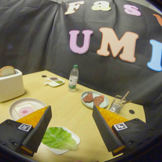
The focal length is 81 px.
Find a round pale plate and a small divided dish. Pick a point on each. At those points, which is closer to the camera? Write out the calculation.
Round pale plate: pixel (12, 110), depth ≈ 28.1 cm
Small divided dish: pixel (54, 81), depth ≈ 70.9 cm
Compare the depths: 28.1 < 70.9
Answer: round pale plate
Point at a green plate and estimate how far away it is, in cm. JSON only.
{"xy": [86, 104], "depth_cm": 46.2}
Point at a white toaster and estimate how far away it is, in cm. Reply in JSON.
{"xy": [6, 86], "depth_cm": 32.0}
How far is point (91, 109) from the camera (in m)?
0.452
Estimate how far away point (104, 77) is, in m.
0.714
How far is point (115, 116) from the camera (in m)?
0.092
